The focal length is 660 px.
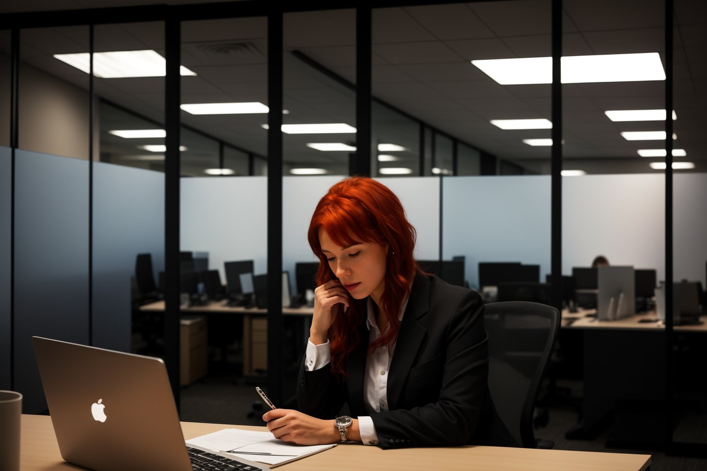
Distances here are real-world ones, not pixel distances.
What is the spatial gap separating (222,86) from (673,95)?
283 centimetres

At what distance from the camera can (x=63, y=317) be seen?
165 inches

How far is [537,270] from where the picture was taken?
4340mm

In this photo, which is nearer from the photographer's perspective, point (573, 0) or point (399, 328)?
point (399, 328)

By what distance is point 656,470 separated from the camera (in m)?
3.52

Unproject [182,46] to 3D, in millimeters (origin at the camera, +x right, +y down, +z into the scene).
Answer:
(-1097, -1218, 4254)

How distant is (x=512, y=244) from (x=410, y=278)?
276 cm

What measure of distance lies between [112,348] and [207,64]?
2.02 metres

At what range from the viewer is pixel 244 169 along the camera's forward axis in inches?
198

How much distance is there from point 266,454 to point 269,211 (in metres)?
2.57

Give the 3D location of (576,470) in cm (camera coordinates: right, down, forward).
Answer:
(45, 47, 134)

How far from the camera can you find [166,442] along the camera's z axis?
3.87 ft

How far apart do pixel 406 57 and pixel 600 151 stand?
234cm

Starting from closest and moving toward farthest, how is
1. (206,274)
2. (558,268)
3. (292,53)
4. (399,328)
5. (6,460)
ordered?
(6,460)
(399,328)
(558,268)
(292,53)
(206,274)

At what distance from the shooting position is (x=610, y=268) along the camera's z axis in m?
5.00

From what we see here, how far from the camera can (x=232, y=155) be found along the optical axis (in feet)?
16.2

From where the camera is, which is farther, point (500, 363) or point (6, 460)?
point (500, 363)

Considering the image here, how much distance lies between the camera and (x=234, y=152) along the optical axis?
4910mm

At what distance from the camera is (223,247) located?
15.5 feet

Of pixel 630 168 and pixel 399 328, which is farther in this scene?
pixel 630 168

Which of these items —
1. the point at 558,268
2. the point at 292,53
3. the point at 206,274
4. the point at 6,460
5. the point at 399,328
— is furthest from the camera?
the point at 206,274

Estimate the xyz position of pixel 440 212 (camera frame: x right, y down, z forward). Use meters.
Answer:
(0.58, -0.15, 4.36)

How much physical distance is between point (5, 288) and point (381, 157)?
2.60 metres
